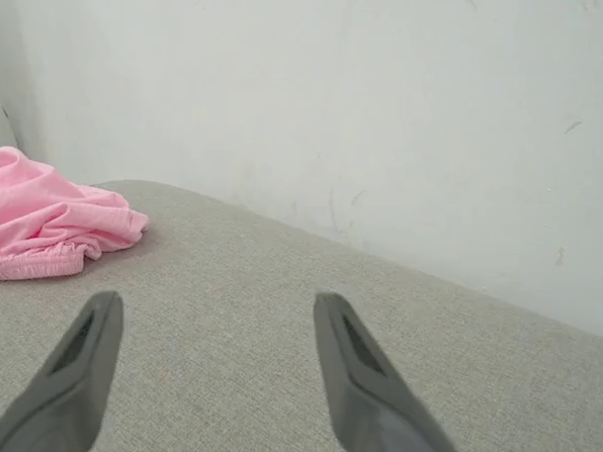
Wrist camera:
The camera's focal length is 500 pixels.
### Please determine how far apart pixel (446, 115) and pixel (461, 13) are. I need it in cm. Number only.
9.8

### How far back from the lens is pixel (486, 134)? I need it in cm. Number only.
53.7

### Pixel (34, 80) is it farther from camera than pixel (36, 288)? Write 1 for yes and 0 for no.
1

### I need to know if pixel (179, 93) is closer than 200 centimeters to the camera. Write 1 for yes and 0 for no.
1

### Give me the range from the camera to pixel (446, 115). I need it in cm. Number only.
55.2

### As seen in the photo, which lies farther from the camera: pixel (270, 421) or pixel (461, 13)?
pixel (461, 13)

### how far is pixel (34, 80) from pixel (36, 288) in real life
I need it in cm. Number only.
75.9

